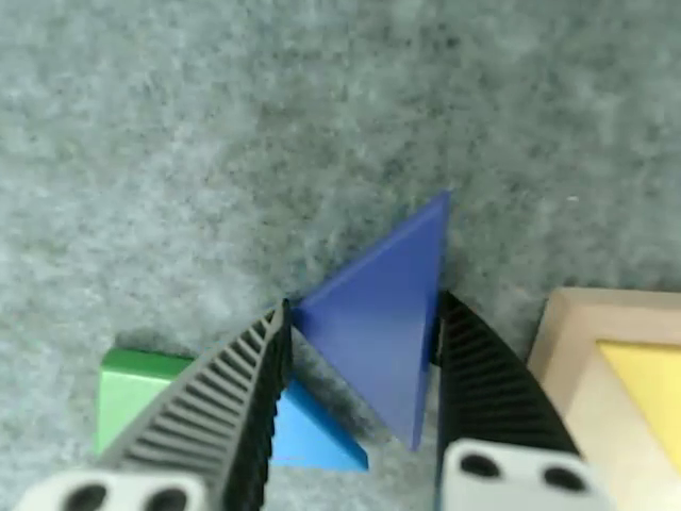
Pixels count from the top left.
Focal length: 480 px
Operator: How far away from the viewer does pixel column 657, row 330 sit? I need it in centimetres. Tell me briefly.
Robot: About 11.6 centimetres from the camera.
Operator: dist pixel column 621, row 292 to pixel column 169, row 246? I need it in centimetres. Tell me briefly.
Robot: It comes to 10.9 centimetres.
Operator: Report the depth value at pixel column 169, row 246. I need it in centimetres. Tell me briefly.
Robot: Close to 11.2 centimetres.
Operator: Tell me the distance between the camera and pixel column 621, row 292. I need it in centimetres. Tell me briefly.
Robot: Its depth is about 11.8 centimetres.
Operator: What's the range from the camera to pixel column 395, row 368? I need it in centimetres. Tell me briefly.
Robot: 11.7 centimetres or so.
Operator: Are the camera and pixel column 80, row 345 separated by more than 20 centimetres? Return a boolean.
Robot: False
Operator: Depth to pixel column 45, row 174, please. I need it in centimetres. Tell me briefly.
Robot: About 10.4 centimetres.
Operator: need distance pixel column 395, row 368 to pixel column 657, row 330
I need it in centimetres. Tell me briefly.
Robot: My estimate is 6.3 centimetres.
